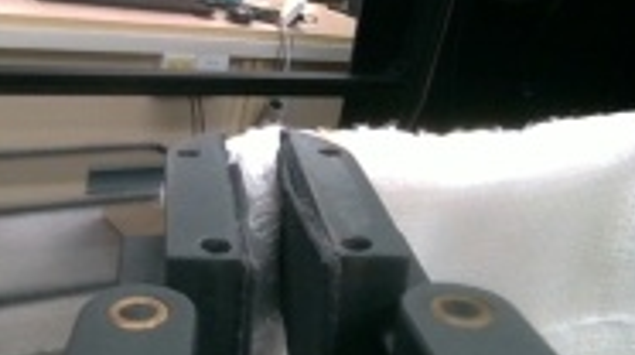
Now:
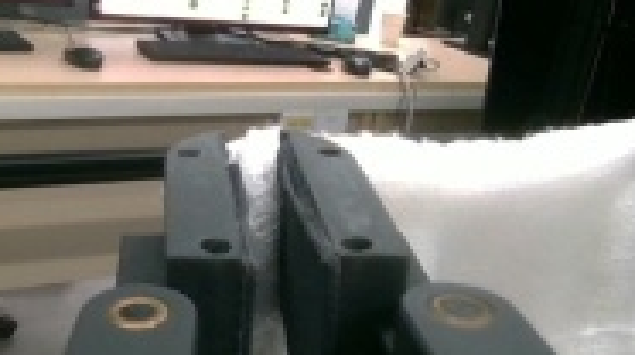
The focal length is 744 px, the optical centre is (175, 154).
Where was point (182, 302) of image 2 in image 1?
on the gripper
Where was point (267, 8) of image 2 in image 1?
out of view
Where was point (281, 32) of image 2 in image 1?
out of view
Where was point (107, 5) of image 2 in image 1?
out of view
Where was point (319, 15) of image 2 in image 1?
out of view
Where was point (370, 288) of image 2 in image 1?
on the gripper
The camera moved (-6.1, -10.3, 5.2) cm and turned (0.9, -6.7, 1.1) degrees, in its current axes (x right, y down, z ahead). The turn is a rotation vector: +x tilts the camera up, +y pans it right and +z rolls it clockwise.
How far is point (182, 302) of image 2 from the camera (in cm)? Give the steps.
Match in image 1: it moves with the camera, so can't triangulate
Depth ≈ 7.3 cm
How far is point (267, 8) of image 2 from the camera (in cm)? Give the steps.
Match in image 1: out of view, so can't triangulate
Depth ≈ 179.6 cm
